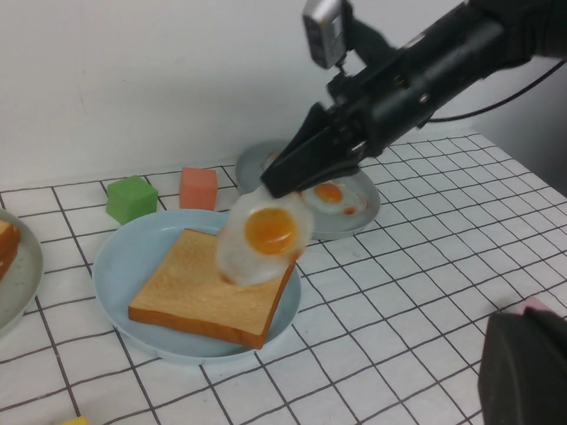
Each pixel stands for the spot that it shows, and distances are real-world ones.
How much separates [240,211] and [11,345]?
0.20 meters

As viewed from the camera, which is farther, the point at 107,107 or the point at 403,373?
the point at 107,107

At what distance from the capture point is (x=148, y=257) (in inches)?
20.57

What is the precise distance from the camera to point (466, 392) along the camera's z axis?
19.49 inches

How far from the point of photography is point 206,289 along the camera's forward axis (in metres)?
0.47

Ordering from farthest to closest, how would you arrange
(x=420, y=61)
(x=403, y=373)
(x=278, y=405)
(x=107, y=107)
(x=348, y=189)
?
(x=348, y=189) > (x=107, y=107) > (x=403, y=373) > (x=278, y=405) > (x=420, y=61)

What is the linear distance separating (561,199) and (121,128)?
0.71 m

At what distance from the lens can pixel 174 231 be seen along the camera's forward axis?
1.811 feet

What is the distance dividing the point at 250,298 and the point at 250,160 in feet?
0.90

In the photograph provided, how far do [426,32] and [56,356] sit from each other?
14.81 inches

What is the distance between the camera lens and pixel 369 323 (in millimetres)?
536

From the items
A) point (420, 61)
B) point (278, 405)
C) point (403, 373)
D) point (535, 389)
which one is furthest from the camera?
point (403, 373)

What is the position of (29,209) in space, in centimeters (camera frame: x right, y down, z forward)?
(-24.8, -0.2, 54.2)

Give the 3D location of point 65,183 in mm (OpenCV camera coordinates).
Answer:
(-232, -31, 588)

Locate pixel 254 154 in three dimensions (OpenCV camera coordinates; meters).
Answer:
(-0.037, -0.076, 0.699)

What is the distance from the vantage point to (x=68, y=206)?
0.56 m

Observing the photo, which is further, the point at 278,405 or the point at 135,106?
the point at 135,106

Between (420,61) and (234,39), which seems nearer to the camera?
(420,61)

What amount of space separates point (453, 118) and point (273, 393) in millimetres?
587

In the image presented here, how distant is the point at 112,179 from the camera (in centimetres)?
61.3

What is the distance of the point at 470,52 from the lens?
0.39 metres

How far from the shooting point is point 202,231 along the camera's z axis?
56.1cm

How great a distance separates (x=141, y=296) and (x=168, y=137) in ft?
0.76
